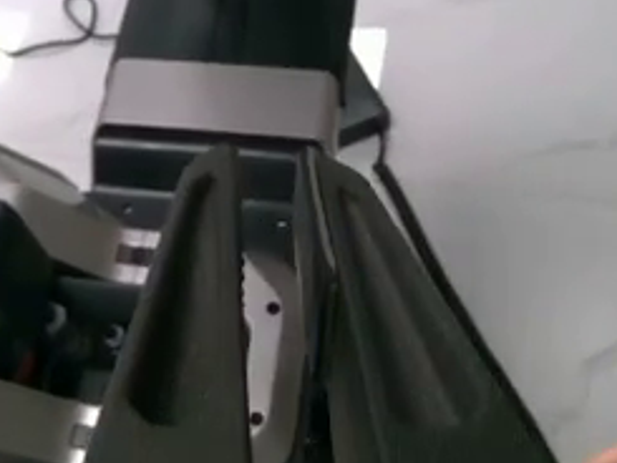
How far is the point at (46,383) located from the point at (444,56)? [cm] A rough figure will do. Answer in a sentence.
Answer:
Between the point at (46,383) and the point at (444,56), the distance is 109 cm.
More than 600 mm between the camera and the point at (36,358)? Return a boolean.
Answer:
false
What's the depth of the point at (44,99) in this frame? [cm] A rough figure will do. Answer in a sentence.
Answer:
From where the picture was taken, the point at (44,99) is about 143 cm away.
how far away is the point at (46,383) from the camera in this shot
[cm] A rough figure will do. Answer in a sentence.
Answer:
Looking through the camera, the point at (46,383) is about 42 cm away.
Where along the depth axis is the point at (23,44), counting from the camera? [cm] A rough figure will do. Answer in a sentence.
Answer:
The point at (23,44) appears at a camera distance of 149 cm.
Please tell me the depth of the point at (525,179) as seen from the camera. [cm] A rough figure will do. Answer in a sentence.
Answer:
In this image, the depth of the point at (525,179) is roughly 127 cm.
